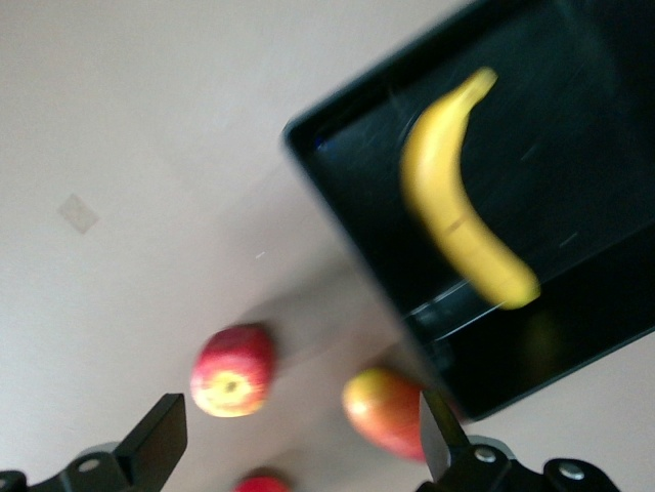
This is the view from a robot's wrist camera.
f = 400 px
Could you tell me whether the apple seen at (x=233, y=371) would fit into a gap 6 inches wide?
yes
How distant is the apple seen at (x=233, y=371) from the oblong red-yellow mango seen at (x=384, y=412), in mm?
132 millimeters
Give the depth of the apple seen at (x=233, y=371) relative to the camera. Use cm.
31.2 centimeters
